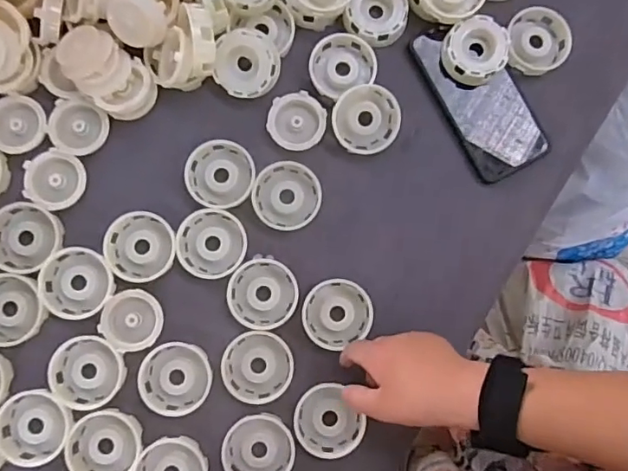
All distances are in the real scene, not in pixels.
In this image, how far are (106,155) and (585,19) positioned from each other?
0.471 meters

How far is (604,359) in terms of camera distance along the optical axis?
765mm

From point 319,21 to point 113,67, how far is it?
19.0 centimetres

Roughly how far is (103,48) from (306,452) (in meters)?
0.395

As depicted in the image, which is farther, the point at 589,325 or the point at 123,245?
the point at 589,325

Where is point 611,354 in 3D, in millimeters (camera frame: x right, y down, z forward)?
(437, 174, 768)

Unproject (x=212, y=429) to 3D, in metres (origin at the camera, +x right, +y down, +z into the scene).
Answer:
(-0.089, 0.171, 0.484)

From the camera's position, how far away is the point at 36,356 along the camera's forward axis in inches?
19.12

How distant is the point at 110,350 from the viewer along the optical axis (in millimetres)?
486

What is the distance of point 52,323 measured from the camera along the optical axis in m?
0.487

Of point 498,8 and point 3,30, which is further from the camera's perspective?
point 498,8

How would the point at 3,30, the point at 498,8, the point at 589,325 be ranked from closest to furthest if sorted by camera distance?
the point at 3,30 < the point at 498,8 < the point at 589,325

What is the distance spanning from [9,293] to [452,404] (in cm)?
38.7

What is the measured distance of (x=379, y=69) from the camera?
0.495m

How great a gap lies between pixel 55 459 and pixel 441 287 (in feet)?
1.215

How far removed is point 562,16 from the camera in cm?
49.2

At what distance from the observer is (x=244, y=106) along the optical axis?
498 mm

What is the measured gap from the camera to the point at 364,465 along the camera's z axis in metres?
0.479

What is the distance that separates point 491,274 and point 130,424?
349 mm

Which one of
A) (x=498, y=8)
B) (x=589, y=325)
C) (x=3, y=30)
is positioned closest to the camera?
(x=3, y=30)

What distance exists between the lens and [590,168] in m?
0.573

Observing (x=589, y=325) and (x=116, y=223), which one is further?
(x=589, y=325)

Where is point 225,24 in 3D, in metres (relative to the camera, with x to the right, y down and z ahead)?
(-0.078, -0.189, 0.476)
